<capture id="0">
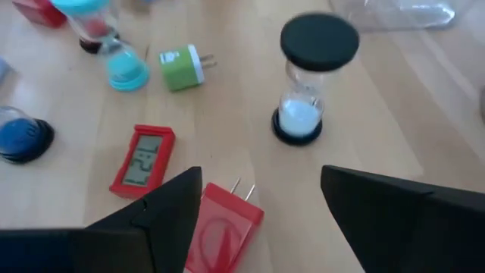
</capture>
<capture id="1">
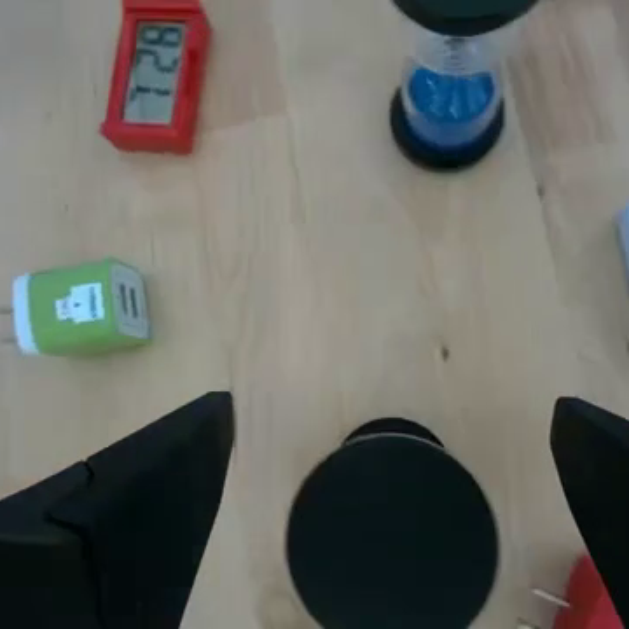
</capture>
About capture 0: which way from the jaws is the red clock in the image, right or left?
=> left
